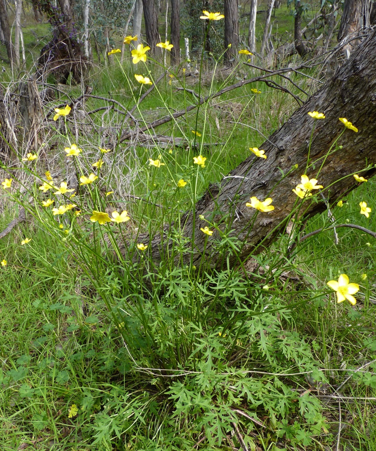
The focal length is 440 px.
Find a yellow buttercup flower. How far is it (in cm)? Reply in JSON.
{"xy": [344, 289], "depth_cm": 44.9}
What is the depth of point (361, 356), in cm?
61.5
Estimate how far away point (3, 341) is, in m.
0.66
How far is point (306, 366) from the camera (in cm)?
56.5
